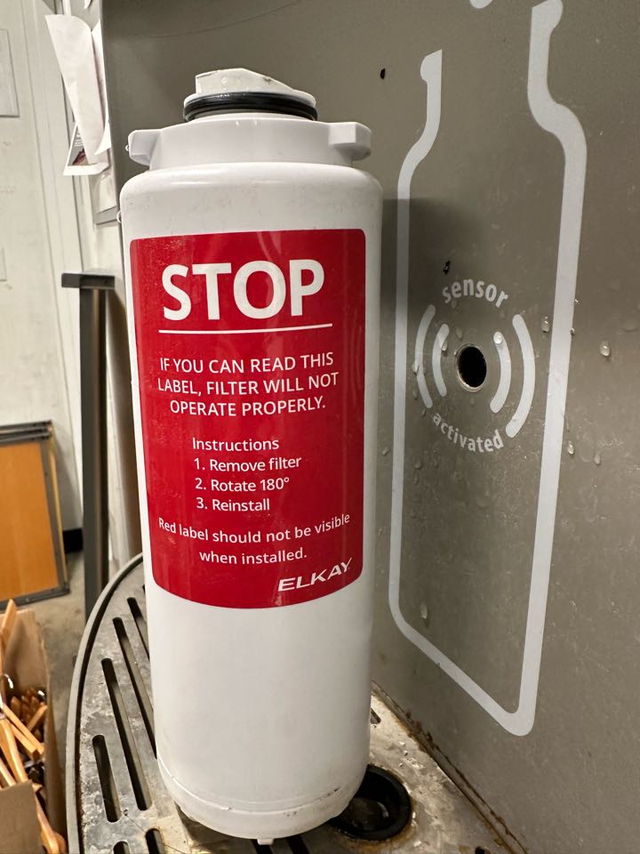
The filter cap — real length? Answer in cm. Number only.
3.8
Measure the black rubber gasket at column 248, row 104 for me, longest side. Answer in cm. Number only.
3.9
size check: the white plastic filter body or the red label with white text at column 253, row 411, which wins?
white plastic filter body
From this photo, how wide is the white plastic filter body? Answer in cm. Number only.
7.5
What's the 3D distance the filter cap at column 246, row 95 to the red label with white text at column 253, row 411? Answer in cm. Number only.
9.5
